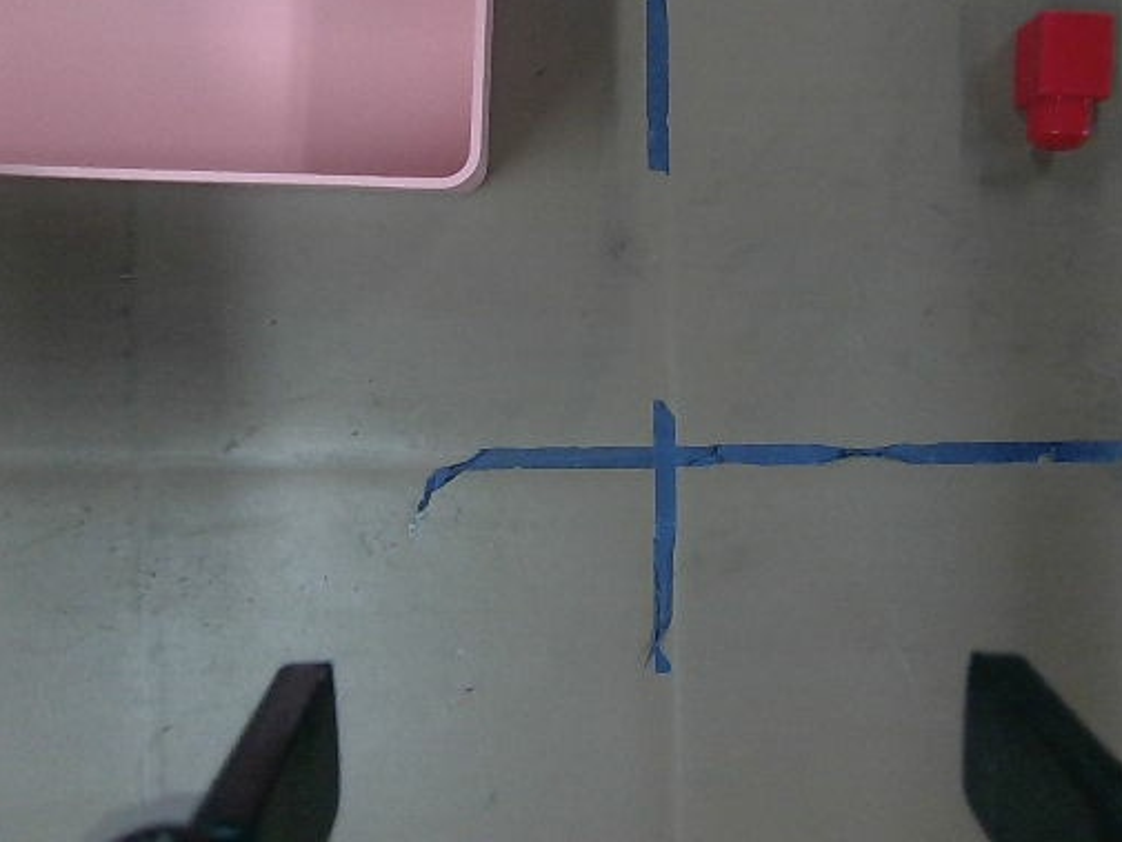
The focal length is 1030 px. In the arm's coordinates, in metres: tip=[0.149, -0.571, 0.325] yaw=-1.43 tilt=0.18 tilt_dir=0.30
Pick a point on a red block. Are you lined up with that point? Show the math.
Red block: at (1065, 76)
Spot straight below the gripper: (619, 477)
Error right in the picture: about 0.197 m
Error up in the picture: about 0.174 m
Picture right, in the arm's axes = (cos(yaw), sin(yaw)) = (cos(-1.43), sin(-1.43)) = (0.140, -0.990)
Picture up, in the arm's axes = (-sin(yaw), cos(yaw)) = (0.990, 0.140)
Move = error right * picture right + error up * picture up = 0.197 * (0.140, -0.990) + 0.174 * (0.990, 0.140) = (0.200, -0.171) m
Target = tip + move = (0.149, -0.571) + (0.200, -0.171) = (0.349, -0.742) m
Length of the move = sqrt(0.200^2 + (-0.171)^2) = 0.263 m
Lined up (within 0.02 m)? 0.263 >= 0.02, so no
